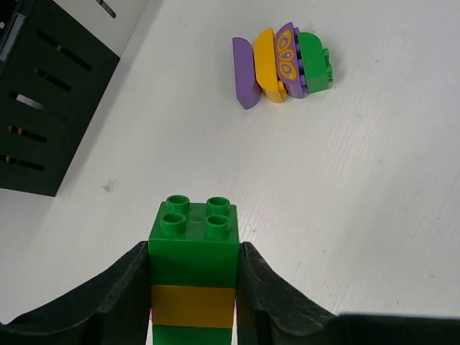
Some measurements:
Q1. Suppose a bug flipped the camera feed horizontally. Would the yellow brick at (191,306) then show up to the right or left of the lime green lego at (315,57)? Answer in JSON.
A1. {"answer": "right"}

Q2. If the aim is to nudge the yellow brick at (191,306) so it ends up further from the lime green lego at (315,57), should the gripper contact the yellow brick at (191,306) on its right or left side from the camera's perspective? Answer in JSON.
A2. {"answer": "right"}

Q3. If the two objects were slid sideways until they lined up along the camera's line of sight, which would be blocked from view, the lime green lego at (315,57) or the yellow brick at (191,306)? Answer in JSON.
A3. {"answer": "the lime green lego"}

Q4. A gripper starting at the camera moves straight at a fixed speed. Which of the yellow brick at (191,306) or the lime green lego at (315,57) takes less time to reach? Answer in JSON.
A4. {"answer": "the yellow brick"}

